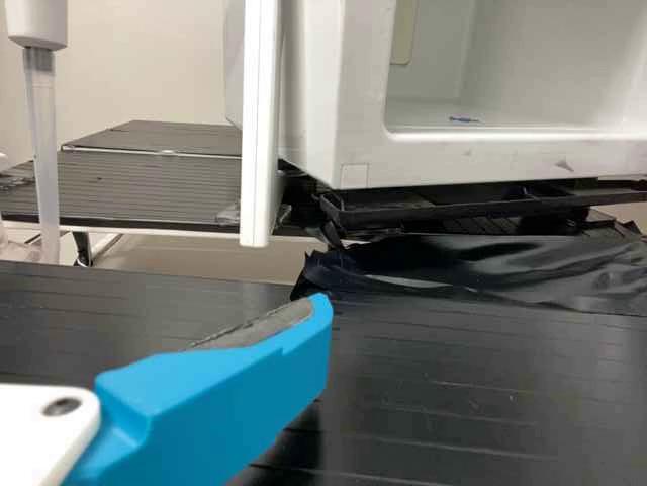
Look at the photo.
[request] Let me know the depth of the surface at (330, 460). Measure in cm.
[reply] Depth: 15.6 centimetres.
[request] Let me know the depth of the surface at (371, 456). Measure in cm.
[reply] Depth: 15.9 centimetres.
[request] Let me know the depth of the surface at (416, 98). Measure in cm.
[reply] Depth: 52.0 centimetres.
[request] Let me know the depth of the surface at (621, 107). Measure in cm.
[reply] Depth: 36.4 centimetres.
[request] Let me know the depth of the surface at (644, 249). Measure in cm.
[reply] Depth: 33.5 centimetres.
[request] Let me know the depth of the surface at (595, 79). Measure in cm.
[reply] Depth: 38.0 centimetres.
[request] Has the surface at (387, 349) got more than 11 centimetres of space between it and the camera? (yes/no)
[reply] yes
